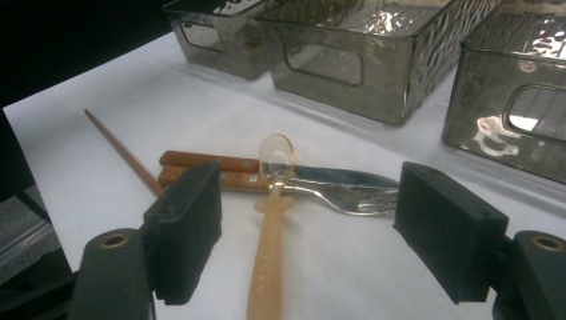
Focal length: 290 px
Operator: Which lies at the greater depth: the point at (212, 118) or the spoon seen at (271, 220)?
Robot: the point at (212, 118)
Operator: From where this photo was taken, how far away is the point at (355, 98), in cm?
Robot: 24.8 cm
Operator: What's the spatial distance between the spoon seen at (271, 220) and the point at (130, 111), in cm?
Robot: 26.7 cm
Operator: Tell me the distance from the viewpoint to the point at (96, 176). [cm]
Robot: 27.3 cm
